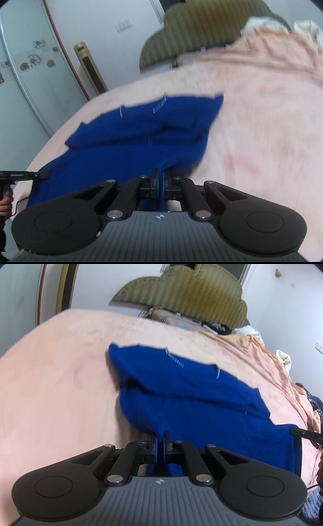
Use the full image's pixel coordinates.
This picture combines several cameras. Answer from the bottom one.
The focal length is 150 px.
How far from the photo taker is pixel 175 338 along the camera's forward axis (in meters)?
0.591

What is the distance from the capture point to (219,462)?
7.0cm

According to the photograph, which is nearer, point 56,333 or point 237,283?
point 56,333

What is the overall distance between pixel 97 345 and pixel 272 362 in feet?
3.382

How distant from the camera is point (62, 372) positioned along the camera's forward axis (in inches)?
9.29

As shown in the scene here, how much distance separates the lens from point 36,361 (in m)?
0.233

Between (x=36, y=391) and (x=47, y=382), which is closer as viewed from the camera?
(x=36, y=391)

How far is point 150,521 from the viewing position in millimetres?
36

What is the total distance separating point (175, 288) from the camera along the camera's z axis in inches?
49.07

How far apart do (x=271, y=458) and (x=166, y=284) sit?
1.588m

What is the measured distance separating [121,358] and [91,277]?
4.239ft

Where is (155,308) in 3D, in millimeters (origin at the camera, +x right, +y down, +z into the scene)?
(-41, -876, 1296)

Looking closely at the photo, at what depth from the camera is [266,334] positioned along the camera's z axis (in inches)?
73.75

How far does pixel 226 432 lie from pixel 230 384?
193mm

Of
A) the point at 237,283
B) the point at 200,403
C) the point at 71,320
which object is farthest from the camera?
the point at 237,283

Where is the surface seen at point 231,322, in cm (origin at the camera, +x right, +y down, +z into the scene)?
(103.2, -106.6, 177.1)

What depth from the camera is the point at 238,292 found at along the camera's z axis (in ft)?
4.671

